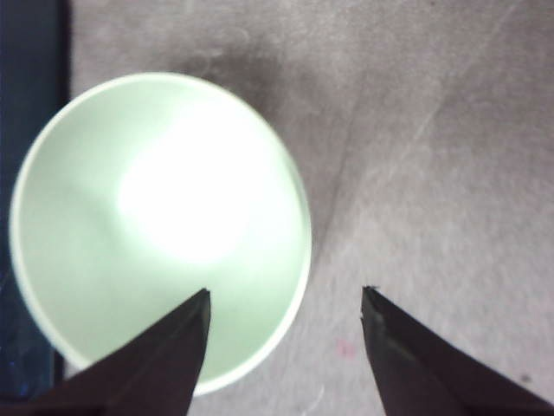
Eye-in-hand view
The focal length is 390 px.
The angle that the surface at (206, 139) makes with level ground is 54°.
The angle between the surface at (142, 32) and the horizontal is 0°.
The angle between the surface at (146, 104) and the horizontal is 70°.
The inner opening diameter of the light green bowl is 13 cm.
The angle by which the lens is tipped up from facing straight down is 11°.
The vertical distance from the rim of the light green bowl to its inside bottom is 5 cm.
